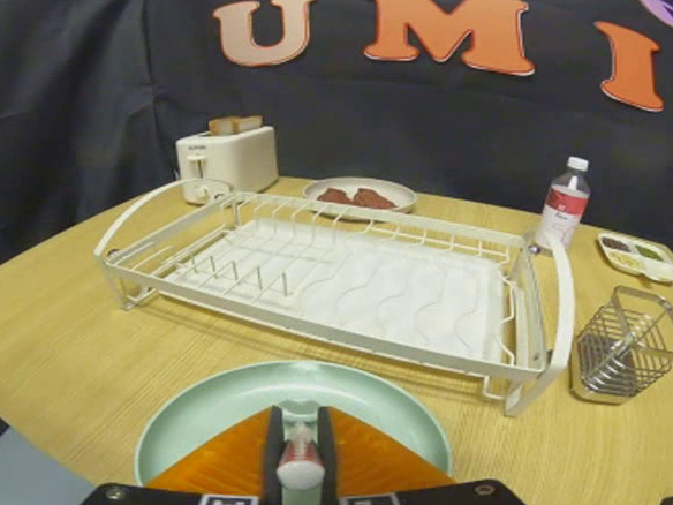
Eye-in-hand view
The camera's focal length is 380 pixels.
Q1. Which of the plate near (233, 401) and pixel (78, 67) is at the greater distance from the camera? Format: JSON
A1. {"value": "pixel (78, 67)"}

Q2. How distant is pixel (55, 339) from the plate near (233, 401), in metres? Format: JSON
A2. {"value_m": 0.223}

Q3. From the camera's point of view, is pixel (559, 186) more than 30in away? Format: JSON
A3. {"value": false}

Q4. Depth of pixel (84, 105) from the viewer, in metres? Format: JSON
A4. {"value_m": 0.851}

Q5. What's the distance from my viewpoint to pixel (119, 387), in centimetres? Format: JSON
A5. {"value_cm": 25.9}

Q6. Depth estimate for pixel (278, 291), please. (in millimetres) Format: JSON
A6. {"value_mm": 399}

